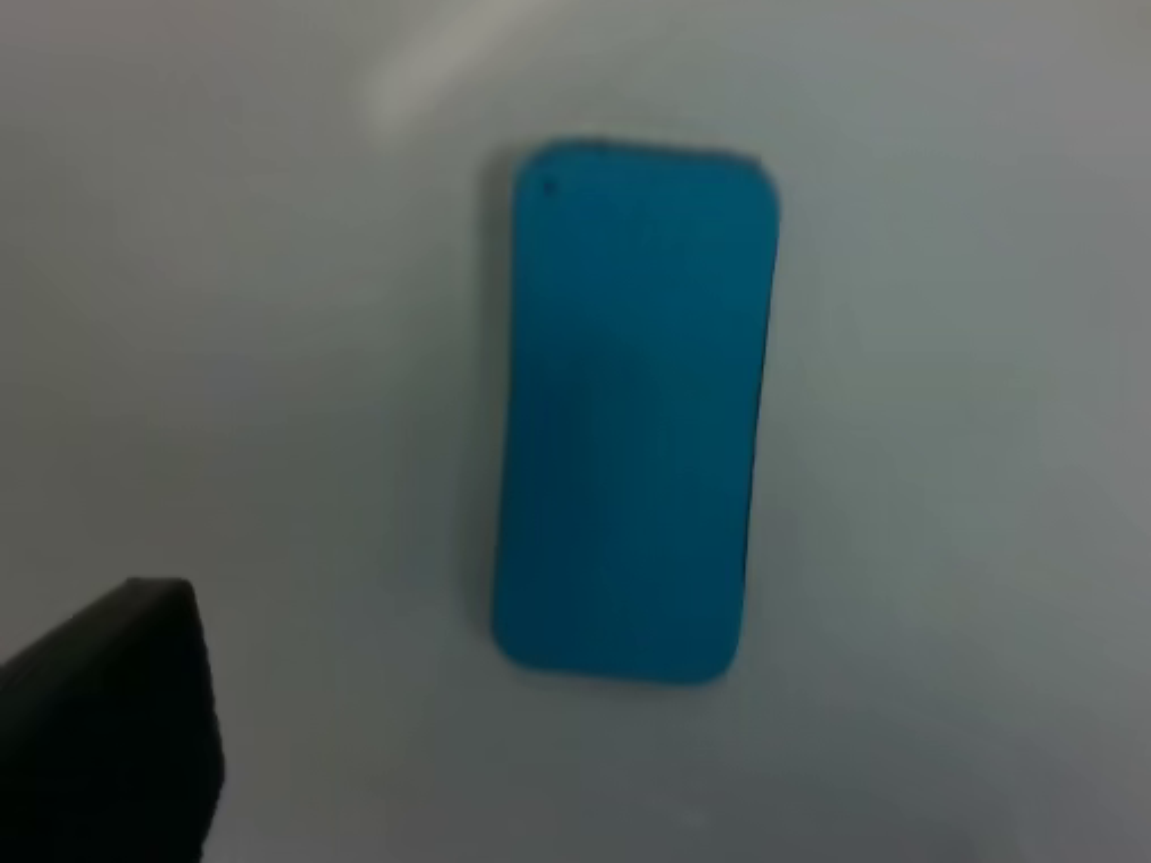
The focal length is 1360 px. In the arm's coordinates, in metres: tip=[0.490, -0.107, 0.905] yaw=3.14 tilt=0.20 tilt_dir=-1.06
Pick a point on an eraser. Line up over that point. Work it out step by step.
Eraser: at (637, 406)
Where the gripper would land: (816, 364)
Offset right in the picture: about -0.032 m
Offset up in the picture: about -0.004 m
Picture right, in the arm's axes = (cos(yaw), sin(yaw)) = (cos(3.14), sin(3.14)) = (-1.000, 0.002)
Picture up, in the arm's axes = (-sin(yaw), cos(yaw)) = (-0.002, -1.000)
Move = offset right * picture right + offset up * picture up = -0.032 * (-1.000, 0.002) + (-0.004) * (-0.002, -1.000) = (0.032, 0.004) m
Target = tip + move = (0.490, -0.107) + (0.032, 0.004) = (0.522, -0.103) m
Distance to move = sqrt(0.032^2 + 0.004^2) = 0.032 m
Lined up before the move (within 0.02 m)? 0.032 >= 0.02, so no
